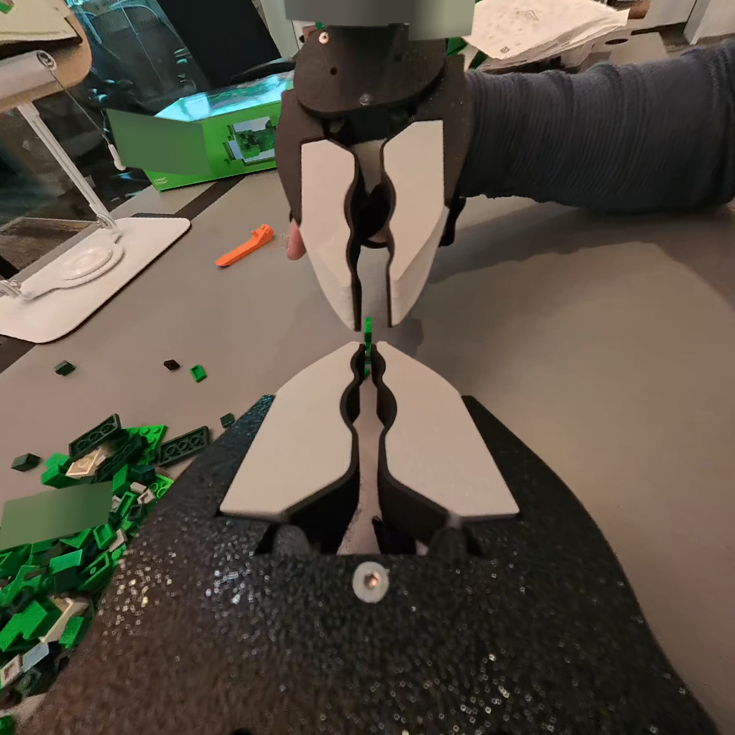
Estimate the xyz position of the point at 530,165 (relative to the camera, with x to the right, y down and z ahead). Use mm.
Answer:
(120, -149, 228)

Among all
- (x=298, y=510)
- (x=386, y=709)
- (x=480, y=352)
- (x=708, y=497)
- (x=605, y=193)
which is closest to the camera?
(x=386, y=709)

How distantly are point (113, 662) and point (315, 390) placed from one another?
2.63 inches

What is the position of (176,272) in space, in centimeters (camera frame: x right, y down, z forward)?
(-21.4, -10.6, 34.5)

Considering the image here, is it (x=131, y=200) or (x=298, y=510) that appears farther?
(x=131, y=200)

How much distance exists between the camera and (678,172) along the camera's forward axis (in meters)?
0.228

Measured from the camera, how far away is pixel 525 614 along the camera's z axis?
0.152ft

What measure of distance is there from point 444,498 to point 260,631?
4.0cm

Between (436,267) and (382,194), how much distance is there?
0.105 m

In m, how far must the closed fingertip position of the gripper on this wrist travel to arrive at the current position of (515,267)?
0.180

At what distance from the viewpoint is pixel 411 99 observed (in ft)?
0.456

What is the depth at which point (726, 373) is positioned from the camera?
0.172 metres

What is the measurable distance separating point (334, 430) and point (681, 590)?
0.159 m

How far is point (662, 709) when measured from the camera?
40mm

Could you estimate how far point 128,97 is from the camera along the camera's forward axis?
2543mm

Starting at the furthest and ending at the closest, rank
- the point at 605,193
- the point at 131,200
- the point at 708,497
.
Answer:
the point at 131,200, the point at 605,193, the point at 708,497

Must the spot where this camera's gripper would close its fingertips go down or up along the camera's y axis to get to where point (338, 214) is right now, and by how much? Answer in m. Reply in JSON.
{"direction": "up", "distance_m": 0.062}

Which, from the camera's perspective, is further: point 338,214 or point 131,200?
point 131,200

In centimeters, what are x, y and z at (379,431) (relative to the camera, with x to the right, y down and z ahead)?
(0.7, 3.9, 18.9)

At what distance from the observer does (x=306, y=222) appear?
0.145 metres

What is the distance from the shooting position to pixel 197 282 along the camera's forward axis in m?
0.325

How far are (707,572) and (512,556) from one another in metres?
0.140

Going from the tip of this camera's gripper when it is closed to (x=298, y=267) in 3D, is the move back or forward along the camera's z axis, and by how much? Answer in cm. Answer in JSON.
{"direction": "forward", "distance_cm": 16.6}

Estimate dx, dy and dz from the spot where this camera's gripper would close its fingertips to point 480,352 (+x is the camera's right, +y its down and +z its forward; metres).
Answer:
(0.077, -0.001, 0.066)

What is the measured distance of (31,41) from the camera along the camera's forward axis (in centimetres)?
27.4

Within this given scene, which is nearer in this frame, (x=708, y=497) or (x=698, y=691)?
(x=698, y=691)

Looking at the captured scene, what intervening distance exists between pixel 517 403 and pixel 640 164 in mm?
205
